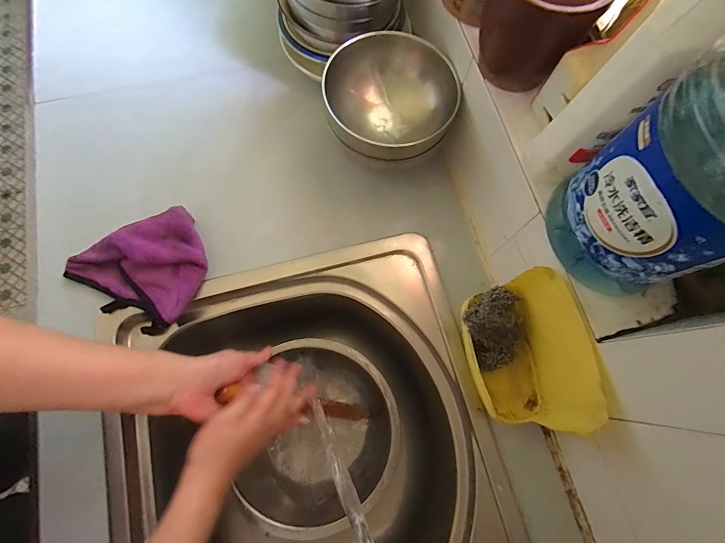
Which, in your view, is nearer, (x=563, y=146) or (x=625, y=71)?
(x=625, y=71)

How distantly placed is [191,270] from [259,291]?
3.53 inches

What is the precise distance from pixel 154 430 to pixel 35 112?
1.660 ft

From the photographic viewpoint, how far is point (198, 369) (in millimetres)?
401

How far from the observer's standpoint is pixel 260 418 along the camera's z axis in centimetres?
41.4

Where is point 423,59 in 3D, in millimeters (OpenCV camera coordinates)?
(77, -269, 461)

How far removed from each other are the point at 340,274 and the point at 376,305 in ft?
0.211

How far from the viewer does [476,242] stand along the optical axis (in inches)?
19.91

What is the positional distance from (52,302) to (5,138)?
4.980 feet

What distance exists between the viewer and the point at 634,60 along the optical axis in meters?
0.246

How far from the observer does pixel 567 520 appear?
0.408 meters

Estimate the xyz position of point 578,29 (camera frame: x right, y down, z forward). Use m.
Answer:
(0.191, -0.213, 0.320)

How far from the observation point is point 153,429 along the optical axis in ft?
1.641

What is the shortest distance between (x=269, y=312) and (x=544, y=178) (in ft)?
1.485

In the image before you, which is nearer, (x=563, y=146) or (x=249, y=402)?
(x=563, y=146)

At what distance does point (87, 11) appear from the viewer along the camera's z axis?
619 millimetres

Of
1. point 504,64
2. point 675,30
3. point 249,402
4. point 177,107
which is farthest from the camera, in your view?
point 177,107

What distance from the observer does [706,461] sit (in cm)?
53.3

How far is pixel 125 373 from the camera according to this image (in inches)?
13.84

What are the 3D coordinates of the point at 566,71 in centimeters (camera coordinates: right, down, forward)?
(18.6, -18.2, 33.2)

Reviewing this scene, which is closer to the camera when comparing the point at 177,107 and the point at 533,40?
the point at 533,40

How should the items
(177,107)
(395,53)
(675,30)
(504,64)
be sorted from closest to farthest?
(675,30) → (504,64) → (395,53) → (177,107)

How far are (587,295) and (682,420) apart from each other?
44.3cm
